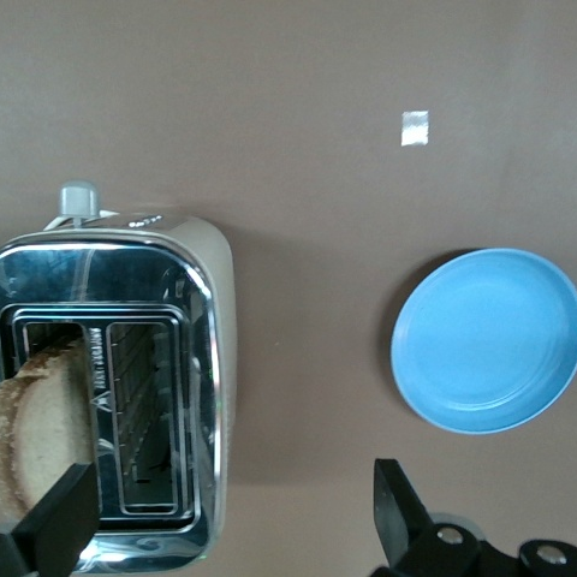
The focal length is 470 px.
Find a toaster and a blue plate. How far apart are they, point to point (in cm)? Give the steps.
Toaster: at (198, 290), depth ≈ 28.8 cm
Blue plate: at (488, 340), depth ≈ 48.7 cm
Offset across the image ≈ 27.9 cm
Depth offset = 48.7 - 28.8 = 19.9 cm
Straight-line distance = sqrt(offset across the image^2 + depth offset^2) = sqrt(27.9^2 + 19.9^2) = 34.3 cm
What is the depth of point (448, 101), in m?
0.44
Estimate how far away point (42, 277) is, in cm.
28.2
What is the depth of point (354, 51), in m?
0.42
